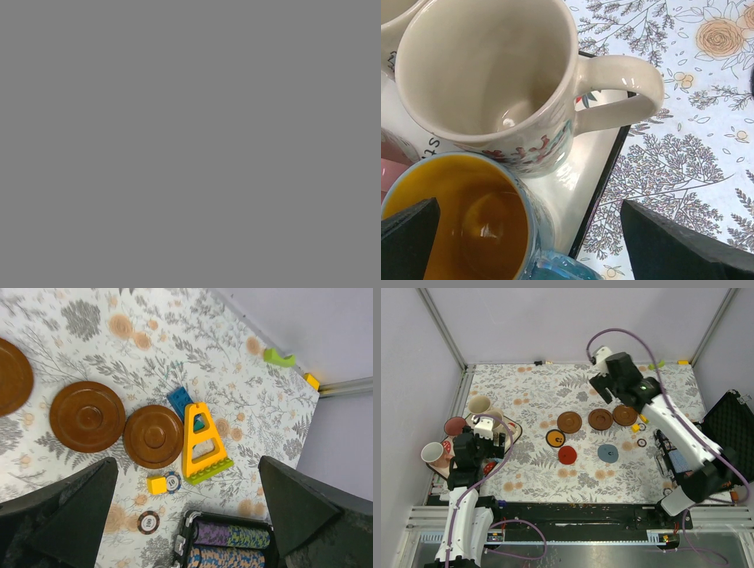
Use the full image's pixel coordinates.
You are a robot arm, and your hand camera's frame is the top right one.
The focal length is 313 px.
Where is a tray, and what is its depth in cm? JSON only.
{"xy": [575, 186], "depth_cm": 26.5}
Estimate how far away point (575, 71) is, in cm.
14.6
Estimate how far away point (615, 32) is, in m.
0.30
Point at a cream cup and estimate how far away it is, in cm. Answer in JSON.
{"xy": [492, 63], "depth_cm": 21.8}
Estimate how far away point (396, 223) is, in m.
0.11
